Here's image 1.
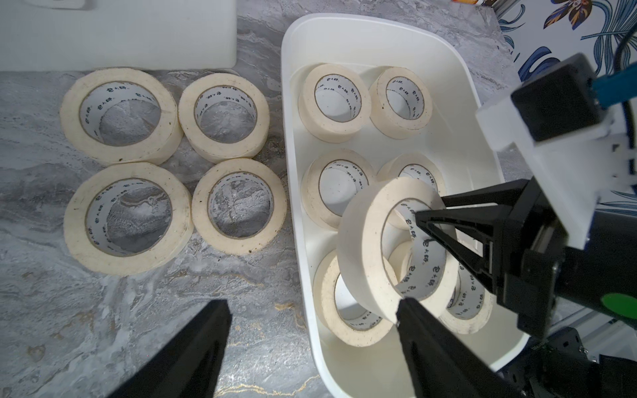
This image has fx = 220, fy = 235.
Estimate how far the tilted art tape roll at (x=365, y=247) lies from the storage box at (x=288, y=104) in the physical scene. It's about 0.174 m.
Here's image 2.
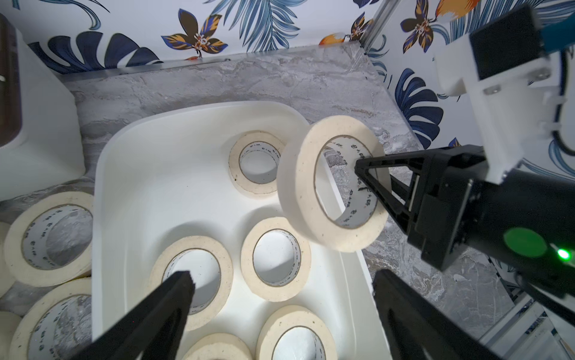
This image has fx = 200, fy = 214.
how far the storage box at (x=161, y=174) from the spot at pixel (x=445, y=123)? 0.663 m or so.
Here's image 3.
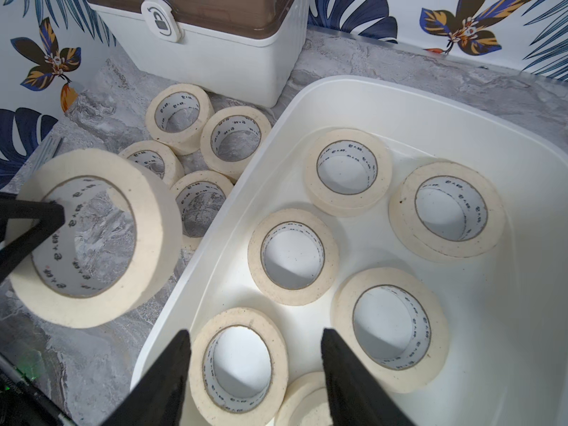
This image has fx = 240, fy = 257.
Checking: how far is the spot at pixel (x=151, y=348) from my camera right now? Estimated at 0.232 m.
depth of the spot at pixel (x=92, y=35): It's roughly 0.504 m from the lens.
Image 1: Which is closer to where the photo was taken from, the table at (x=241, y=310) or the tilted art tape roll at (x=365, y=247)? The closer one is the tilted art tape roll.
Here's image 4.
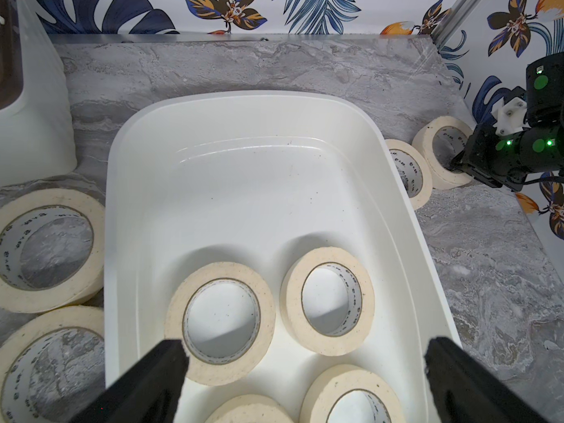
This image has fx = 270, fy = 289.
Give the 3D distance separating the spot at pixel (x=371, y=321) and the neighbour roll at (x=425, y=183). Somewhere around 0.223 m.
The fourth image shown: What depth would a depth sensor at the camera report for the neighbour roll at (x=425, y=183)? The depth is 0.417 m.
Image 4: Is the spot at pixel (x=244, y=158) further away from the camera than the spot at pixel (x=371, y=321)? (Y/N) Y
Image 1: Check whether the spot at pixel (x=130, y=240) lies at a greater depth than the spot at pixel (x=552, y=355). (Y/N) N
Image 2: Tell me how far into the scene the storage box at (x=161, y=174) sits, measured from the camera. Looks like 0.362 m.
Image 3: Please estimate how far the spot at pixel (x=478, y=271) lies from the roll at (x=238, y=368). roughly 0.326 m
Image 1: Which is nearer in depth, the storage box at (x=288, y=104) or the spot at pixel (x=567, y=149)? The spot at pixel (x=567, y=149) is nearer the lens.
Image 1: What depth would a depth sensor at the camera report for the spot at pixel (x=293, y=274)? 0.311 m.
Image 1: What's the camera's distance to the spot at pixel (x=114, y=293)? 0.252 m.
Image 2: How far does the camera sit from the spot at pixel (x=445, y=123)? 0.515 m.
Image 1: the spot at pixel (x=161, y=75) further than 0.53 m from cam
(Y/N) N
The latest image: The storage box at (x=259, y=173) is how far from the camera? 0.403 m, roughly.
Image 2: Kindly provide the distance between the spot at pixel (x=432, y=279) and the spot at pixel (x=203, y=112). 0.525 m
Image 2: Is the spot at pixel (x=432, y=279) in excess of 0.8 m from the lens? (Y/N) N
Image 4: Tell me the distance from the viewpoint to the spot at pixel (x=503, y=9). 0.501 m from the camera.
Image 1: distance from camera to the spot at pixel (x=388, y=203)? Around 0.214 m.
